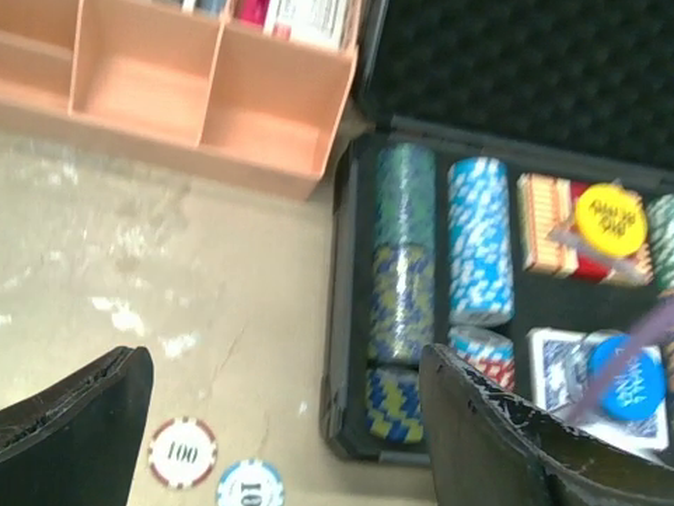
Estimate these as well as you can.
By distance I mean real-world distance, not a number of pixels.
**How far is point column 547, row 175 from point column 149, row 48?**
281 millimeters.

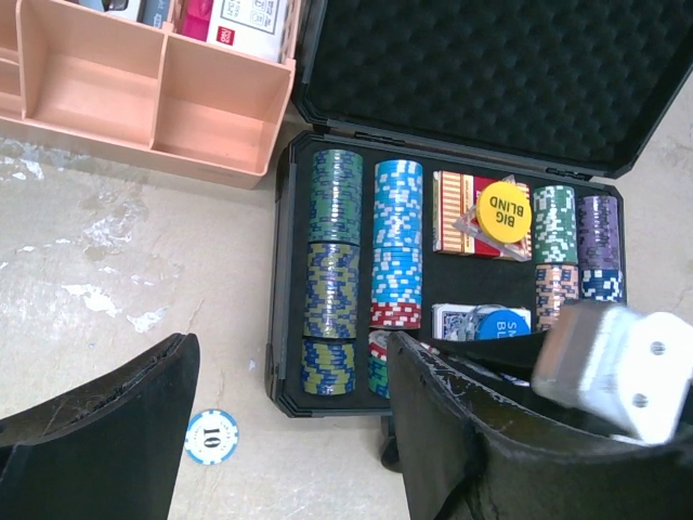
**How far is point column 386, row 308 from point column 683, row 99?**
519 millimeters.

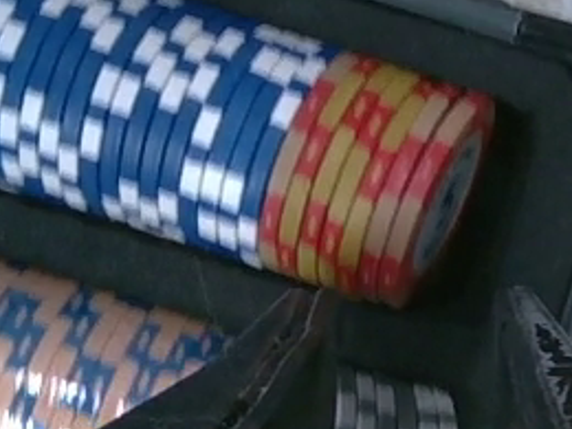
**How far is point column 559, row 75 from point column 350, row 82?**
35 millimeters.

